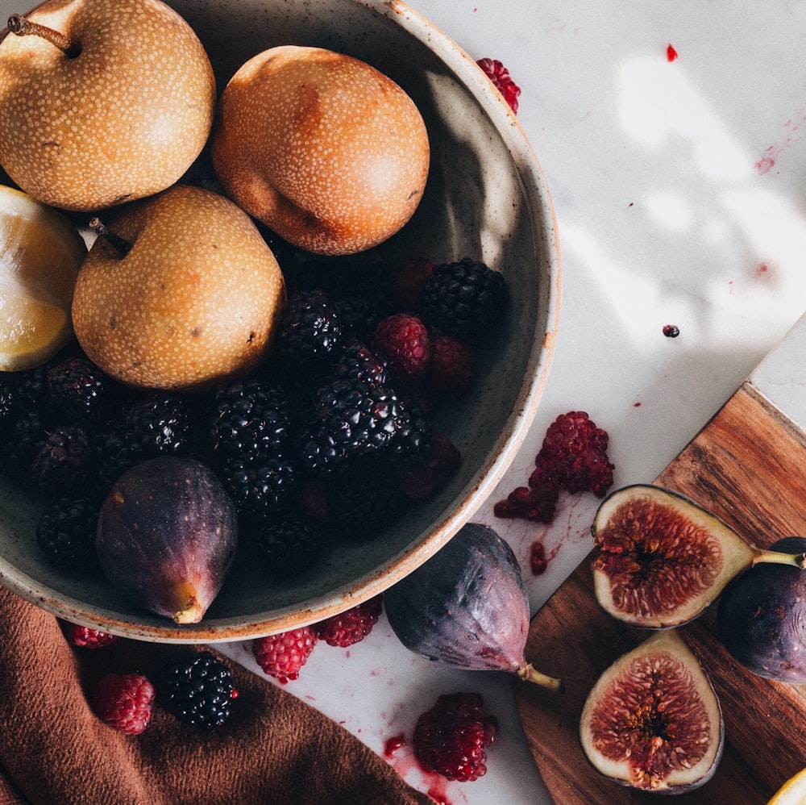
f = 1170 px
Q: please estimate depth for the blackberry seen at <349, 423>
A: 33.1cm
Q: please estimate depth for the fruit in bowl seen at <320, 148>
A: 32.9cm
Q: please estimate depth for the whole purple fig seen at <467, 606>
A: 37.4cm
Q: please estimate depth for the halved fig seen at <654, 719>
A: 39.4cm
Q: Width of the whole purple fig seen at <467, 606> please.
A: 4.4cm
Q: How wide is the fruit in bowl seen at <320, 148>, for grasping purposes?
A: 6.4cm
Q: Exceeds 1cm in width: the blackberry seen at <349, 423>? (yes/no)
A: yes
